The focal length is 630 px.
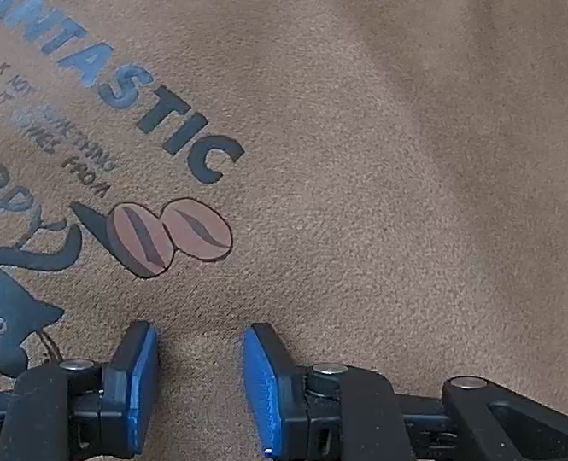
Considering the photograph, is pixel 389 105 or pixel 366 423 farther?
pixel 389 105

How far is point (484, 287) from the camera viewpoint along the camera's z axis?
16.8 centimetres

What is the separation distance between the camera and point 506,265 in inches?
6.74

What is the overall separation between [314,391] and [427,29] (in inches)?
5.39

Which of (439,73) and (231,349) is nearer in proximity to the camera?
(231,349)

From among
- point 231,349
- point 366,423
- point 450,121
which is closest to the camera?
point 366,423

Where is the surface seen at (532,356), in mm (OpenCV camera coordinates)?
(68, 35, 162)

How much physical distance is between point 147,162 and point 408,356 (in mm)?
86

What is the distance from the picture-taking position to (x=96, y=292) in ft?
0.507

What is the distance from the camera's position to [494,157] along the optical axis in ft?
0.599

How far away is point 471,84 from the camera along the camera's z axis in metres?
0.191

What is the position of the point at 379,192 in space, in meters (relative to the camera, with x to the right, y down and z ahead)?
(0.027, -0.010, 0.175)

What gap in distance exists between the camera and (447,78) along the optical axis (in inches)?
7.49

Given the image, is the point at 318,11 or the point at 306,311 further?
the point at 318,11

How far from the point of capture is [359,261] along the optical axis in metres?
0.168

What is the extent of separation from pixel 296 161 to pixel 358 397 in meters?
0.096

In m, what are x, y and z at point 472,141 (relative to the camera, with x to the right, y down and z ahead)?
(0.057, -0.026, 0.184)

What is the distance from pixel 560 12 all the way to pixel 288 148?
0.119 meters

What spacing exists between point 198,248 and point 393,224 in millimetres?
53

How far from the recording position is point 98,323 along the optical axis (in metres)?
0.152

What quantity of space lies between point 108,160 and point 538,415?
4.98 inches

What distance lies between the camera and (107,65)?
0.175 metres

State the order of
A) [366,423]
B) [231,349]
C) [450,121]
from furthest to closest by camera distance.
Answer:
[450,121]
[231,349]
[366,423]
